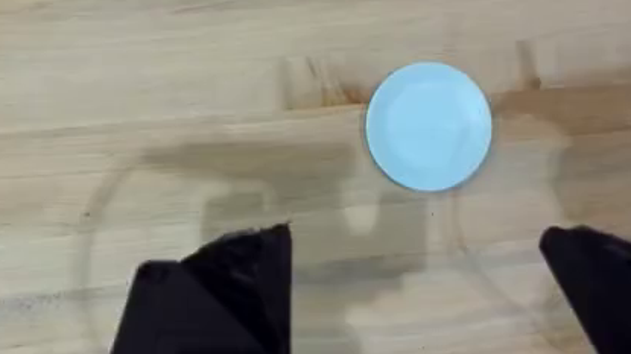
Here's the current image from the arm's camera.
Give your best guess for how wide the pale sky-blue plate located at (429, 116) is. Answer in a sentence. The span of the pale sky-blue plate located at (429, 116) from edge to edge is 4.5 inches.
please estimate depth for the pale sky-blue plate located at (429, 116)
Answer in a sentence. Looking through the camera, the pale sky-blue plate located at (429, 116) is about 19.5 inches away.
